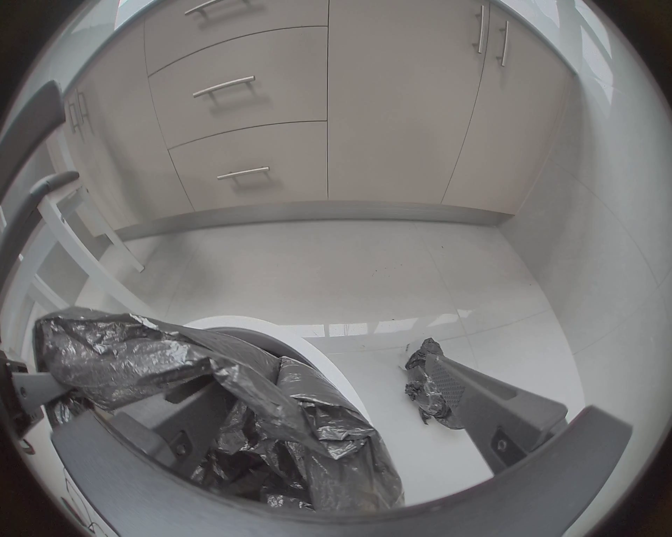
What is the distance between the camera and pixel (474, 275) in centimetres? Don't use digits.
Answer:
Fifty centimetres.
Please tell me the depth of pixel (379, 246) as seen from the camera. Answer in centimetres. Don't use digits.
Answer:
Fifty-six centimetres.
Is it pixel (203, 325) or pixel (204, 279) that's farther from the camera?
Answer:
Pixel (204, 279).
In this photo, does pixel (440, 129) lie less than 20 centimetres from the point the shot was taken from? Answer yes or no.
Answer:
No.
Depth of pixel (294, 341) from the viewer in centimetres? Don't use digits.
Answer:
Fourteen centimetres.
